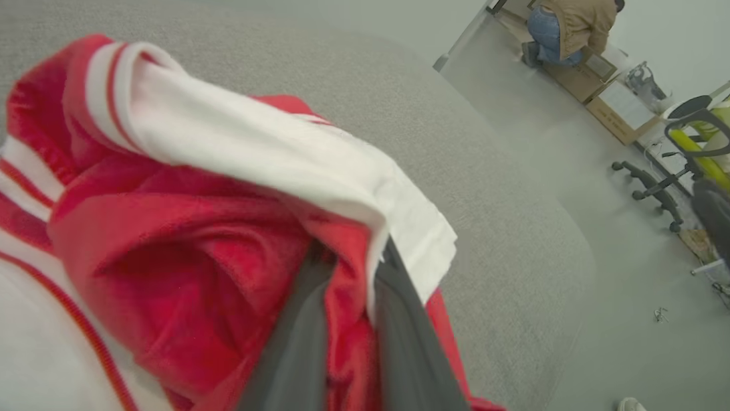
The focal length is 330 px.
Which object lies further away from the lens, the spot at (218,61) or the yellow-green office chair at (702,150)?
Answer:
yellow-green office chair at (702,150)
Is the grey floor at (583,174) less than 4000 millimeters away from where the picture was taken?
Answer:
Yes
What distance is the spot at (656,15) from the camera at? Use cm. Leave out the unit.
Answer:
277.0
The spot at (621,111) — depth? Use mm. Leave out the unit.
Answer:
2890
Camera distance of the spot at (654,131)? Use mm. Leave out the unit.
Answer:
2813
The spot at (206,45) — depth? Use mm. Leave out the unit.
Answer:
237
